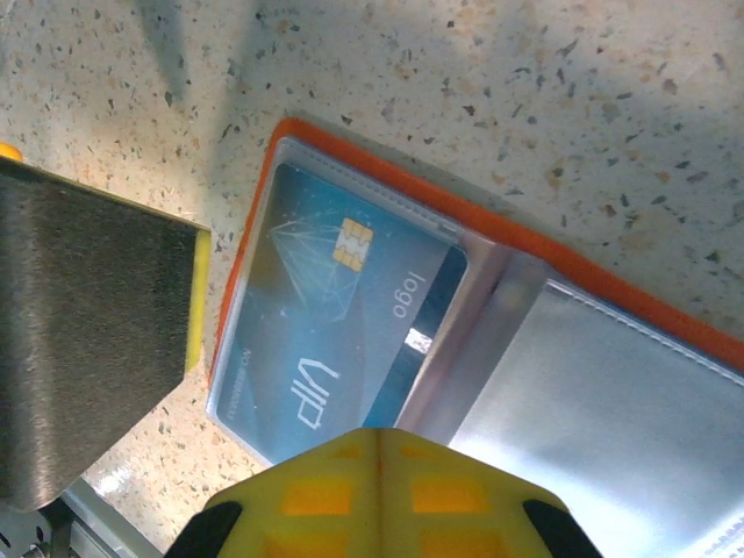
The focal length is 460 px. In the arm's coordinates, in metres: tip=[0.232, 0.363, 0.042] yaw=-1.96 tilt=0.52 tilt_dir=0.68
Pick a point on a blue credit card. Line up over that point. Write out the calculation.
Blue credit card: at (350, 290)
Where the gripper would land: (429, 396)
Gap right in the image ≈ -0.023 m
Gap up in the image ≈ 0.026 m
Image right, in the arm's axes = (cos(yaw), sin(yaw)) = (cos(-1.96), sin(-1.96)) = (-0.379, -0.925)
Image up, in the arm's axes = (-sin(yaw), cos(yaw)) = (0.925, -0.379)
Move = gap right × image right + gap up × image up = -0.023 × (-0.379, -0.925) + 0.026 × (0.925, -0.379) = (0.033, 0.011) m
Goal = tip + move = (0.232, 0.363) + (0.033, 0.011) = (0.265, 0.374) m
Length of the move = √(0.033² + 0.011²) = 0.035 m
Lined up before the move (within 0.02 m)? 0.035 ≥ 0.02, so no
